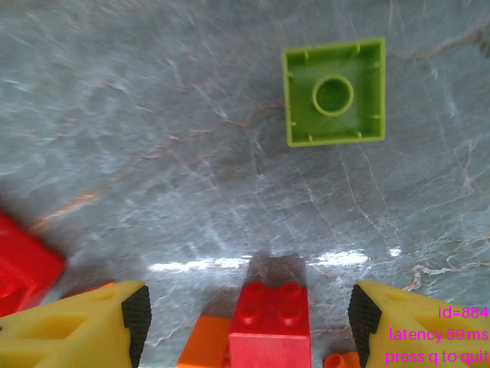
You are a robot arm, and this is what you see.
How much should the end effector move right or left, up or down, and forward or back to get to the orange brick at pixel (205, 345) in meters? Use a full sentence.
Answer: Relative to the jaws and in their own frame, the orange brick at pixel (205, 345) is 0.019 metres left, 0.052 metres down and 0.019 metres forward.
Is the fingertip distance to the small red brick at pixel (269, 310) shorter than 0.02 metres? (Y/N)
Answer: N
